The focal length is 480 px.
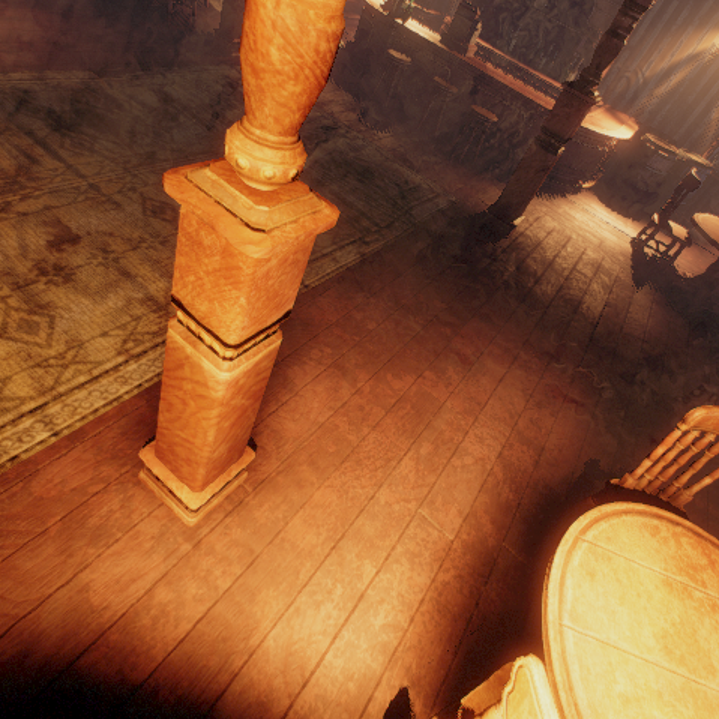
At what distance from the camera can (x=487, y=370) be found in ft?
12.4

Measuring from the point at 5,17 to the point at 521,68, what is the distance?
24.6 ft

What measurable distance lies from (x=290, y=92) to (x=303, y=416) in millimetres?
2119

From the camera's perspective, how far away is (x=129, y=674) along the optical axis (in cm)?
196

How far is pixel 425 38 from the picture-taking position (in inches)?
265

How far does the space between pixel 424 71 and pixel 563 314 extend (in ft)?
15.7

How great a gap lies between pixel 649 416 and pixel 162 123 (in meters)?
5.18

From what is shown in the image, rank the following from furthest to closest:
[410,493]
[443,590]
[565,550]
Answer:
[410,493], [443,590], [565,550]

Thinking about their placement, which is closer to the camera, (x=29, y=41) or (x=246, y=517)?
(x=246, y=517)

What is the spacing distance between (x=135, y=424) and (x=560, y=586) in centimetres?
210

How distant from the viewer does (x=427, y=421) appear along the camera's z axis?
323 cm

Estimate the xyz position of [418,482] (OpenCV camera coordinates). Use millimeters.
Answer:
(353, 712, 2906)

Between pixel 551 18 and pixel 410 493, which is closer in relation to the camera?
pixel 410 493

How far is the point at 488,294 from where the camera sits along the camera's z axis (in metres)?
4.50

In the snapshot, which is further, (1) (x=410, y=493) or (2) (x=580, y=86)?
(2) (x=580, y=86)

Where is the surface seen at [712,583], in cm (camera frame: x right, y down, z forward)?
(151, 94, 209)

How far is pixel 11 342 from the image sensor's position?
103 inches

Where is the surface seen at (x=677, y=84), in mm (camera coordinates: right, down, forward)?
(5443, -4695, 7550)

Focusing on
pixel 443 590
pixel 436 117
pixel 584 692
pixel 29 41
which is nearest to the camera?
pixel 584 692

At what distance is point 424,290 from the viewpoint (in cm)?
419

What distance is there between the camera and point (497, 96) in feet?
21.9

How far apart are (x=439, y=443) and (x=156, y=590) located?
1735mm

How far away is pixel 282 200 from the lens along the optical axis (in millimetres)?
1276
